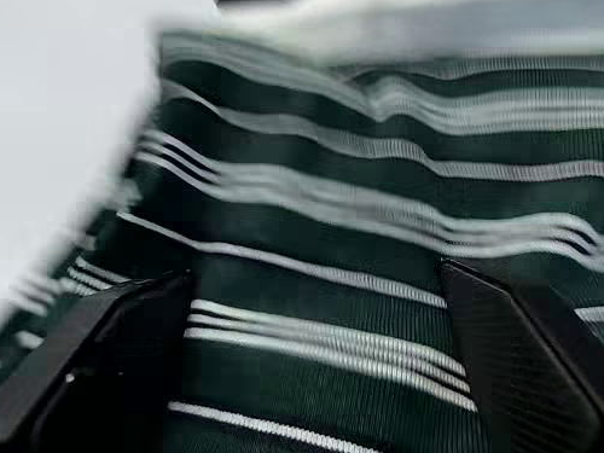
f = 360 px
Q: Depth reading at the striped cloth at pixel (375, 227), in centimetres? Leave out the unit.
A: 10.6
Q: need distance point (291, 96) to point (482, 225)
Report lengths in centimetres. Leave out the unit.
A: 7.2
